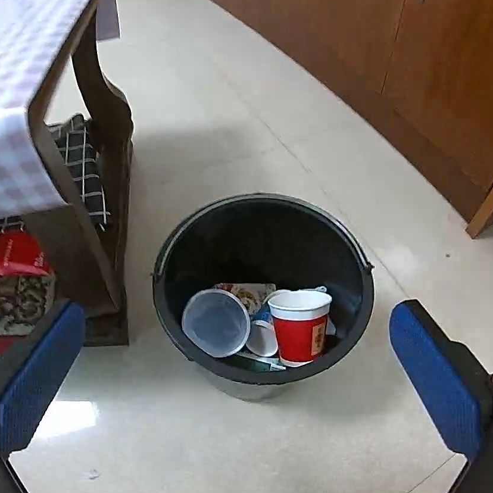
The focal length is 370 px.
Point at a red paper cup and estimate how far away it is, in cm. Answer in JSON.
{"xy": [299, 312], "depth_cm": 39.1}
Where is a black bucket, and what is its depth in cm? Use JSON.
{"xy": [253, 237], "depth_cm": 51.5}
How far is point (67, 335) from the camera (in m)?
0.095
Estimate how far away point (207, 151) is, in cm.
88.8
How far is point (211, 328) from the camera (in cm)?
44.9
